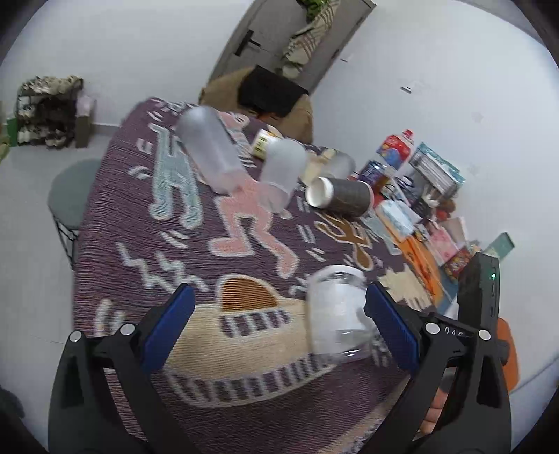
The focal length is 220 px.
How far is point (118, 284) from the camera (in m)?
0.143
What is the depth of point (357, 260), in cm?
39.2
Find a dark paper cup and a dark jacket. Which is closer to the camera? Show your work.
Dark paper cup: pixel (341, 197), depth ≈ 42.0 cm
Dark jacket: pixel (269, 91), depth ≈ 91.3 cm
Compare the depths: 42.0 < 91.3
Answer: dark paper cup
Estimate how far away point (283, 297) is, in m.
0.250
